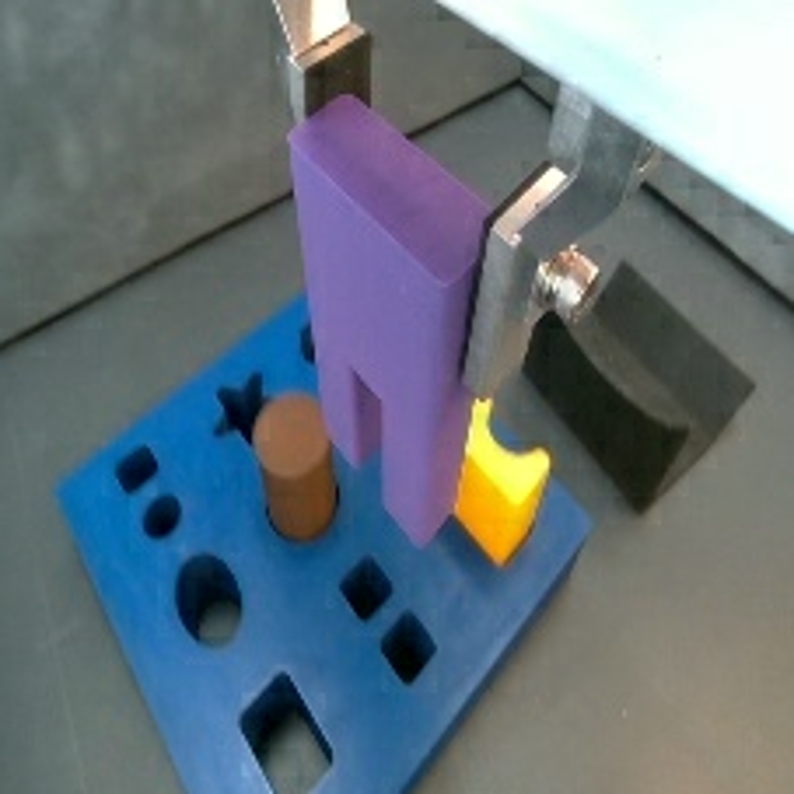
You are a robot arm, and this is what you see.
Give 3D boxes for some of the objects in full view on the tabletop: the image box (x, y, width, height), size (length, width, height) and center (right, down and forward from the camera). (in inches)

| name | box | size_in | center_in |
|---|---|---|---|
| black curved block | [525, 262, 231, 249] | [4.6, 4.4, 2.6] | [6.9, -0.8, 15.9] |

